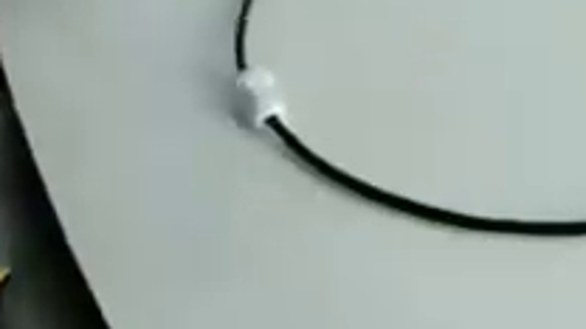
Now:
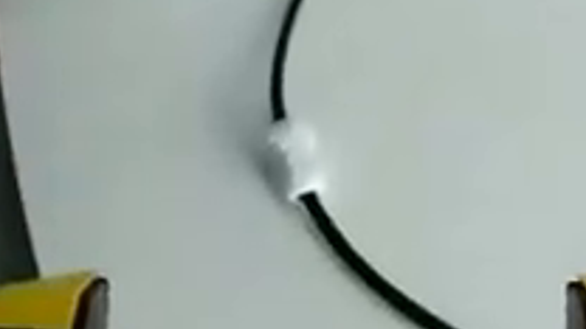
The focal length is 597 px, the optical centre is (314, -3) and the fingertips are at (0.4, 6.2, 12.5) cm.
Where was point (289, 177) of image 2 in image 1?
[255, 107]
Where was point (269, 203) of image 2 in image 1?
[241, 131]
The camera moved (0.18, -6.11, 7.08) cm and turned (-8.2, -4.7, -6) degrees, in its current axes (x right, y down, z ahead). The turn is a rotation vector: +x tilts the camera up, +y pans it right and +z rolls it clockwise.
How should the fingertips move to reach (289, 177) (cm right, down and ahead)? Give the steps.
Same point in image 1: (255, 107)
Lens distortion: small
Without the rotation = (255, 107) rotated by (8.2, 4.7, 6) degrees = (298, 16)
Parallax in y = 16 − 177 = -161 px
Pixels from centre = 16 − (-3) = 19 px
Depth = (focal length × move down − pixels from centre × move ahead) / parallax = (597 × (-6.11) − 19 × 7.08) / (-161) = (-3647.67 − 134.52) / (-161) = -3782.19 / (-161) = 23.5 cm
Right of the camera ≈ -1.0 cm
Down from the camera ≈ 7.4 cm
From the fingertips = (right, down, depth) − fingertips = (-1.0, 7.4, 23.5) − (0.4, 6.2, 12.5) = (-1.4, 1.2, 11.0) cm
Between the fingers? no
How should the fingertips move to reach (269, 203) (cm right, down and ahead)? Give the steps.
Same point in image 1: (241, 131)
Lens distortion: small
Without the rotation = (241, 131) rotated by (8.2, 4.7, 6) degrees = (282, 37)
Parallax in y = 37 − 203 = -166 px
Pixels from centre = 37 − (-3) = 40 px
Depth = (focal length × move down − pixels from centre × move ahead) / parallax = (597 × (-6.11) − 40 × 7.08) / (-166) = (-3647.67 − 283.2) / (-166) = -3930.87 / (-166) = 23.7 cm
Right of the camera ≈ -1.9 cm
Down from the camera ≈ 8.6 cm
From the fingertips = (right, down, depth) − fingertips = (-1.9, 8.6, 23.7) − (0.4, 6.2, 12.5) = (-2.3, 2.4, 11.2) cm
Between the fingers? no
